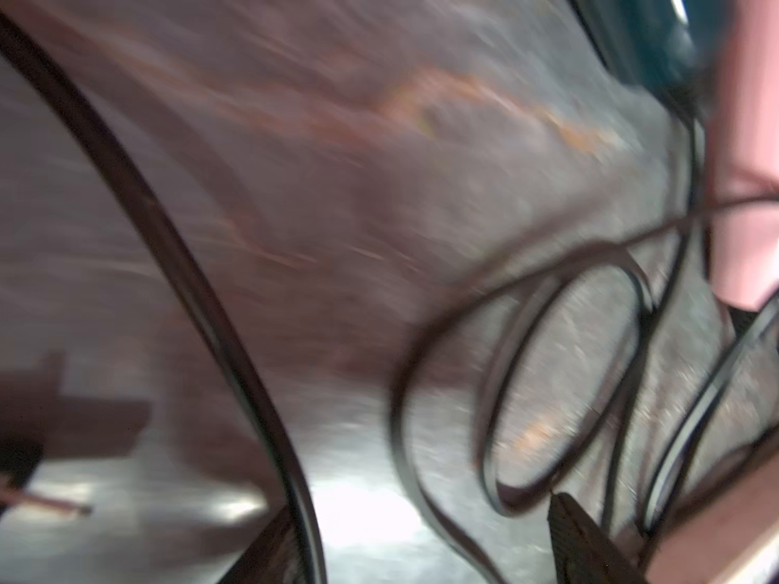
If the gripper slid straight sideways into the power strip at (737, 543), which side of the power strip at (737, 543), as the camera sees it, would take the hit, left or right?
left
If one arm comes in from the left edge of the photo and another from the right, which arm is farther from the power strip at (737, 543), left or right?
left
